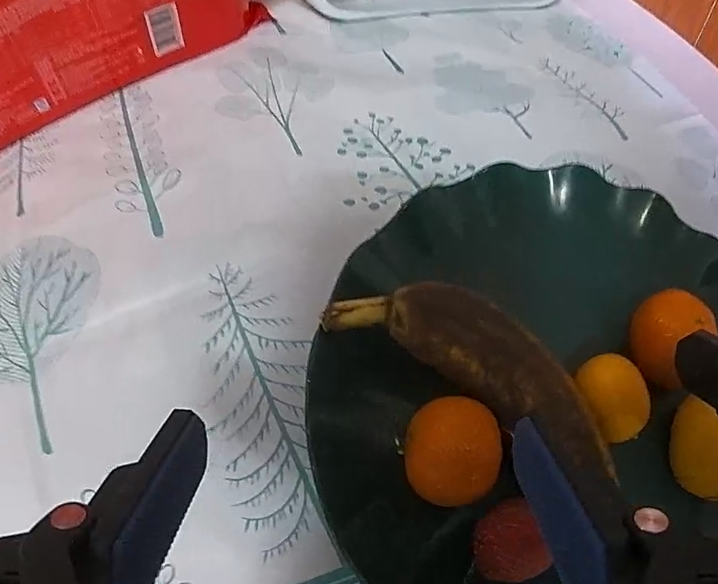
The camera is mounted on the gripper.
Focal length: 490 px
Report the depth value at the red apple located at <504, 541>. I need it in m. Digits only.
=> 0.148
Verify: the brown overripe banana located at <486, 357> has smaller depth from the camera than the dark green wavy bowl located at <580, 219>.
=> Yep
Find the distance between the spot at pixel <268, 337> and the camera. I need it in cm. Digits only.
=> 21.6
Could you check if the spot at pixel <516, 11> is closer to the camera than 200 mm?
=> Nope
